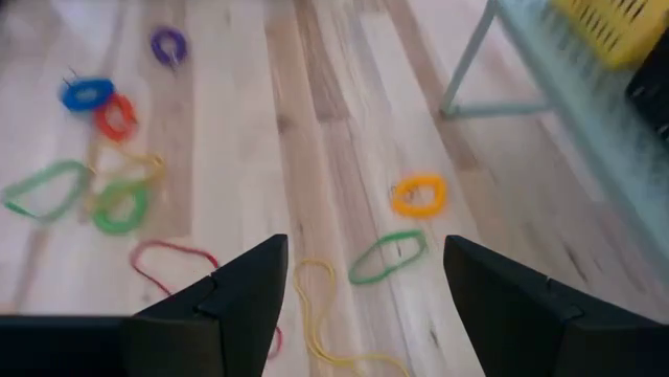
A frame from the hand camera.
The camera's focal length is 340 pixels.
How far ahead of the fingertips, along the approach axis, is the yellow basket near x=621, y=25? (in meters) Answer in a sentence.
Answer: Projected onto the approach axis, the distance from the fingertips to the yellow basket near x=621, y=25 comes to 0.149 m.
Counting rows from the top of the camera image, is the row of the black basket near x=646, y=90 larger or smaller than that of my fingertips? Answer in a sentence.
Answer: The row number is smaller for the black basket near x=646, y=90.
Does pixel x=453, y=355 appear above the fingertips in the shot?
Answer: No.
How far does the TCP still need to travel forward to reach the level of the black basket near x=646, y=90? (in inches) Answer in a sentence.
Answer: Only counting the approach direction, the black basket near x=646, y=90 is forward of the fingertip plane by 4.7 in.
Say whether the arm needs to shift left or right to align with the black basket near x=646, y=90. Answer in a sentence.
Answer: In this image, the black basket near x=646, y=90 sits on the gripper's right.
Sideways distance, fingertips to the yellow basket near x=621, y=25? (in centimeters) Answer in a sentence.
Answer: Taken left-right from the claw, the yellow basket near x=621, y=25 is located 17.6 cm to the right.
